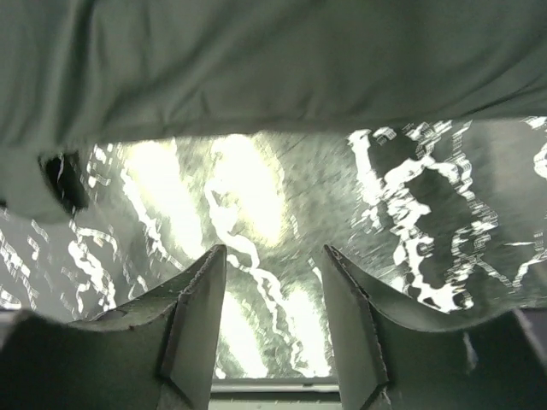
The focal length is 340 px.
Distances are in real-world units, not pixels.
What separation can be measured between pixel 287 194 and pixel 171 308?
179mm

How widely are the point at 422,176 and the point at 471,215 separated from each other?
0.046 metres

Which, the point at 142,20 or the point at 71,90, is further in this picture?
the point at 71,90

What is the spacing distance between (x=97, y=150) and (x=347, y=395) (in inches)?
10.26

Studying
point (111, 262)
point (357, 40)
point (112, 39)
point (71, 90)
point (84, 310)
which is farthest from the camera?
point (84, 310)

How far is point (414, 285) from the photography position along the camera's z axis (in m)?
0.268

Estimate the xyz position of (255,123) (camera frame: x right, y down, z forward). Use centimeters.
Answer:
(-1.5, -5.9, 23.1)

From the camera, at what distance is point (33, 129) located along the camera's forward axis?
273 millimetres

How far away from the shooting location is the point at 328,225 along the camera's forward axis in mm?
258

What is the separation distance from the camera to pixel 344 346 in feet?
0.332

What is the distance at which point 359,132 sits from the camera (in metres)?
0.219

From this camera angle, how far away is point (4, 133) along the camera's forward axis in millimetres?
282

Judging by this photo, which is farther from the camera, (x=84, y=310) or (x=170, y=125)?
(x=84, y=310)

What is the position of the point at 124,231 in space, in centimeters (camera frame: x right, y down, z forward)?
(-14.0, 2.1, 30.7)

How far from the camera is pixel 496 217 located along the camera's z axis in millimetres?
227

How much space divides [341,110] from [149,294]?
16.9 centimetres

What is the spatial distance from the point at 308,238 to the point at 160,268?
0.150 metres

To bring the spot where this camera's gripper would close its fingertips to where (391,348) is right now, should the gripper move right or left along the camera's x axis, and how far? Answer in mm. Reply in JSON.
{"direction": "right", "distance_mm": 23}

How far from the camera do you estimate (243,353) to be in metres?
0.355

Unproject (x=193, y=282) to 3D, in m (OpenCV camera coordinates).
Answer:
(-0.025, 0.022, 0.100)

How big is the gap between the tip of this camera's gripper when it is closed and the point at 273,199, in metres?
0.111

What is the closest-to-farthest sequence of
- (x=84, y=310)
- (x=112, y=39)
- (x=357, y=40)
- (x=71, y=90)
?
(x=357, y=40) → (x=112, y=39) → (x=71, y=90) → (x=84, y=310)

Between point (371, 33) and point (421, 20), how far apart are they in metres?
0.027

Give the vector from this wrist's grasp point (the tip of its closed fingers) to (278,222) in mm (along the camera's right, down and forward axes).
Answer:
(3, -8, 117)

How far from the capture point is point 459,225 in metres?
0.236

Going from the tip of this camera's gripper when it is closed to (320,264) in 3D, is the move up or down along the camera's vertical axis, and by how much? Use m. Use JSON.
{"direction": "down", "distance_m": 0.027}

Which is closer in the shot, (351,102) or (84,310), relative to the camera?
(351,102)
